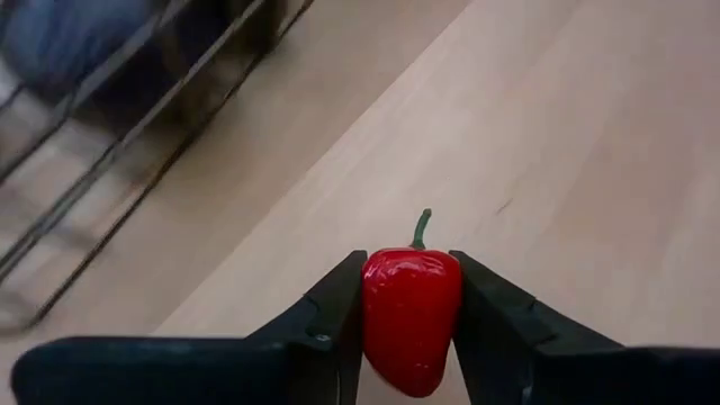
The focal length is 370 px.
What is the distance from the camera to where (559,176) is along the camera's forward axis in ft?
0.540

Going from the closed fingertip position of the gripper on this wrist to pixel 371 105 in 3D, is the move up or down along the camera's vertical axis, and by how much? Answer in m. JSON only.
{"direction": "up", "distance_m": 0.065}

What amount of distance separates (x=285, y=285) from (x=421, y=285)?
0.067 metres

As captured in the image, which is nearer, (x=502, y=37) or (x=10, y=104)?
(x=10, y=104)

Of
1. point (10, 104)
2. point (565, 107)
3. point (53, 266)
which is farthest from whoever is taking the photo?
point (565, 107)

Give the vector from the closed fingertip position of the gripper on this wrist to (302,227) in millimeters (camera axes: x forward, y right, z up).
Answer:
(32, -34, 11)

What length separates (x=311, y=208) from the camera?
5.72 inches

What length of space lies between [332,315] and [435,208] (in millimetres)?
94

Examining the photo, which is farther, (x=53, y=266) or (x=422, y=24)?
(x=422, y=24)

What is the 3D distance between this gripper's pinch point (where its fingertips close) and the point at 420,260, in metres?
0.027

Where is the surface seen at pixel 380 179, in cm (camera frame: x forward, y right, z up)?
(15.4, 0.7, 1.1)

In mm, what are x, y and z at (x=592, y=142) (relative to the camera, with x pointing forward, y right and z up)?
(174, 110, 31)

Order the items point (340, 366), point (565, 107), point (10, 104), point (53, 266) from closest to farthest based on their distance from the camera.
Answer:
point (340, 366) → point (53, 266) → point (10, 104) → point (565, 107)

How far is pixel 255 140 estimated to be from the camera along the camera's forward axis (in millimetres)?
153

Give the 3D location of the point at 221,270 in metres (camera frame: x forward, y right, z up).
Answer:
(0.129, -0.050, -0.023)

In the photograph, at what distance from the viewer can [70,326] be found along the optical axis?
11.5cm

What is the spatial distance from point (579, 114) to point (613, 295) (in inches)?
3.48

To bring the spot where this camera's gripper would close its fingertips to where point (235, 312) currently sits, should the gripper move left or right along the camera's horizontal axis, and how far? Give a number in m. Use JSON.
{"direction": "left", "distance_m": 0.054}

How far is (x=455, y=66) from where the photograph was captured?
18.1 cm

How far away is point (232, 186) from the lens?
0.475 feet

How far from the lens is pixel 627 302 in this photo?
0.146 meters

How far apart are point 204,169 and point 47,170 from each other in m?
0.058

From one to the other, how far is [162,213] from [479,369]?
0.122 metres

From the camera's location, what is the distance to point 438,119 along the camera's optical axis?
168 mm

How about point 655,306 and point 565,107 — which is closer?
point 655,306

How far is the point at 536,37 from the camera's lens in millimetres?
195

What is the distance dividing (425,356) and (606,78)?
0.187 metres
